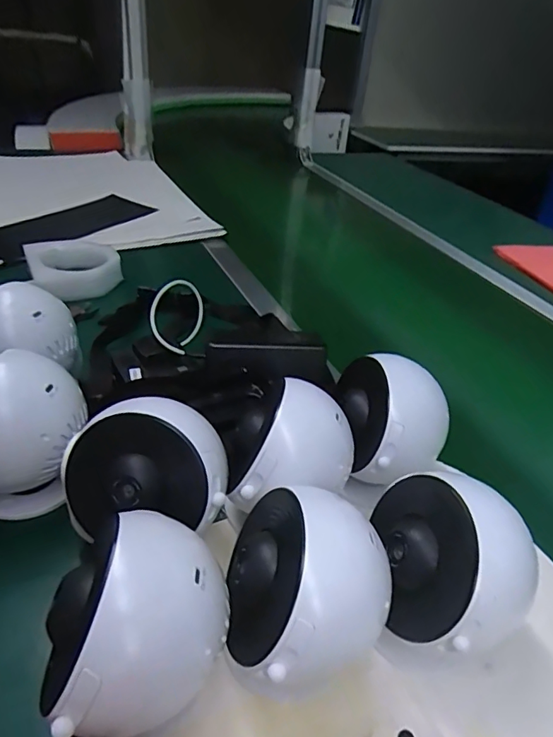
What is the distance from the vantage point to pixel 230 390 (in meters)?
0.507

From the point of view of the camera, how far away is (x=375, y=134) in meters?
2.119

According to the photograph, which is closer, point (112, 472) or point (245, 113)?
point (112, 472)

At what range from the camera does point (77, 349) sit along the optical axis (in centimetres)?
48.3

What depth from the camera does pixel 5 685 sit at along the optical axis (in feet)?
0.995

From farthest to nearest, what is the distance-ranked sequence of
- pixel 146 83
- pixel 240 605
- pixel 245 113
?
pixel 245 113 → pixel 146 83 → pixel 240 605

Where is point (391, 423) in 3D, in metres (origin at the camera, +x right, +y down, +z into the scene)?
(0.086, 0.041, 0.370)

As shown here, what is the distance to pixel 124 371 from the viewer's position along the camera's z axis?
50.7 cm

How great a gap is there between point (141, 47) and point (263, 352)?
0.886 m

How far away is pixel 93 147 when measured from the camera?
128.7cm

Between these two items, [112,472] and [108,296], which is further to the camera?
[108,296]

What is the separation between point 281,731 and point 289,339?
345 mm

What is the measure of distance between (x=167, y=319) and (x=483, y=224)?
44.72 inches

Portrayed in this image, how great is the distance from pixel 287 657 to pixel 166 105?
6.572 ft

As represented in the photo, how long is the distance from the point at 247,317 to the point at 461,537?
41.2cm

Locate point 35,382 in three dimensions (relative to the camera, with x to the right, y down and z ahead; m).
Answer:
(-0.172, 0.010, 0.358)

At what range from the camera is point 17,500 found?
401mm

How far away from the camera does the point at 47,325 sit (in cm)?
44.5

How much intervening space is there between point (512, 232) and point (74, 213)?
3.792 ft

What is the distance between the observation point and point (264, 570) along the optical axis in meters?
0.272

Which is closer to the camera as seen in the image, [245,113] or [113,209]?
[113,209]

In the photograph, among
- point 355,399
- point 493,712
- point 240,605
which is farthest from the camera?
point 355,399

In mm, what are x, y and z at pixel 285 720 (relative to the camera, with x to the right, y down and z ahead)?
(6, 211, 290)
